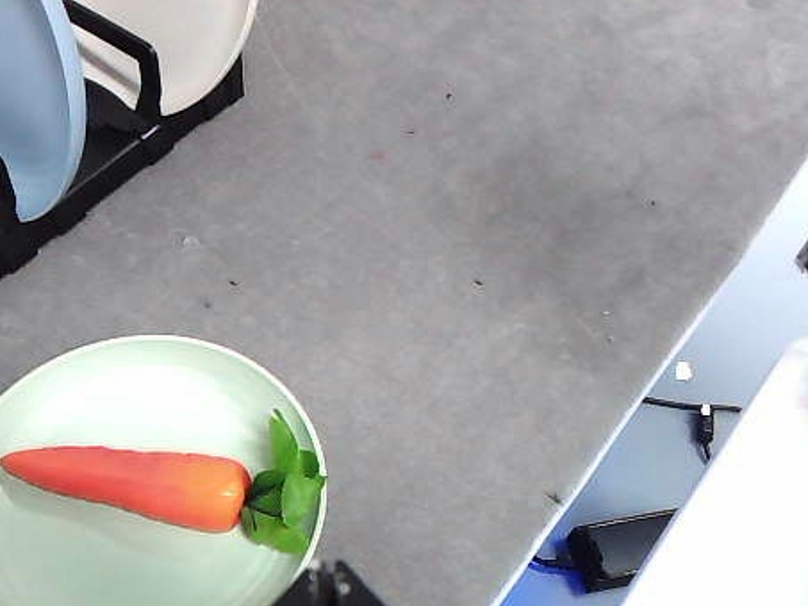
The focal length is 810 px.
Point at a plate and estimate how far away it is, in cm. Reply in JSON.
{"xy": [102, 592], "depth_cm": 43.4}
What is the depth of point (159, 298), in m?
0.535
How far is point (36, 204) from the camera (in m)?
0.512
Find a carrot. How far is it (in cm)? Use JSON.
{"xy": [193, 491], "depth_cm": 43.4}
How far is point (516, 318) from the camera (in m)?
0.537
